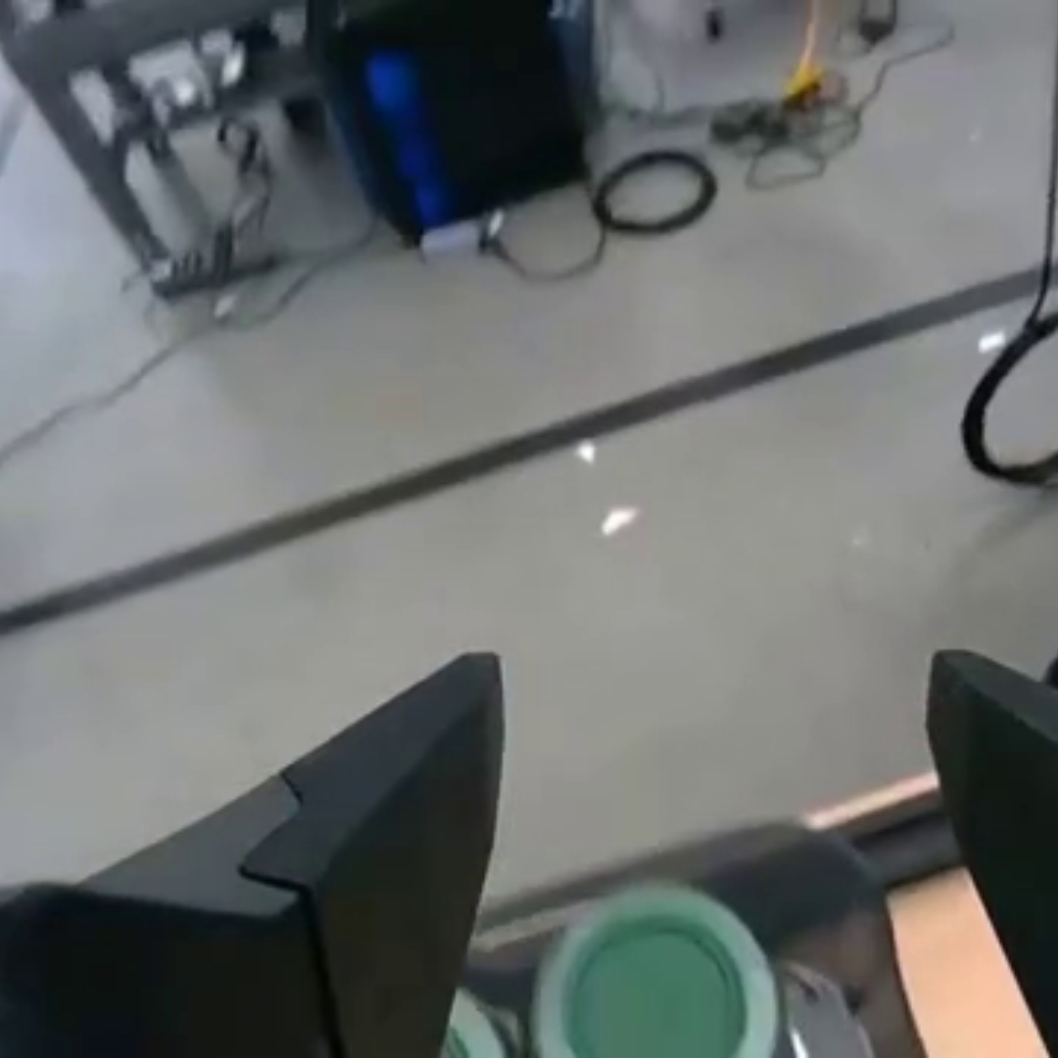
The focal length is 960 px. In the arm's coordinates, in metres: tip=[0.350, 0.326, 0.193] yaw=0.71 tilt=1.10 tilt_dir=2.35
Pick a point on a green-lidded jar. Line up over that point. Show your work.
Green-lidded jar: pixel (656, 985)
Where the gripper would land: (741, 964)
Gap right in the image ≈ -0.015 m
Gap up in the image ≈ -0.003 m
Image right, in the arm's axes = (cos(yaw), sin(yaw)) = (cos(0.71), sin(0.71)) = (0.758, 0.652)
Image up, in the arm's axes = (-sin(yaw), cos(yaw)) = (-0.652, 0.758)
Move = gap right × image right + gap up × image up = -0.015 × (0.758, 0.652) + (-0.003) × (-0.652, 0.758) = (-0.009, -0.012) m
Target = tip + move = (0.350, 0.326) + (-0.009, -0.012) = (0.341, 0.314) m
Length of the move = √((-0.009)² + (-0.012)²) = 0.015 m
Lined up before the move (within 0.02 m)? 0.015 < 0.02, so yes
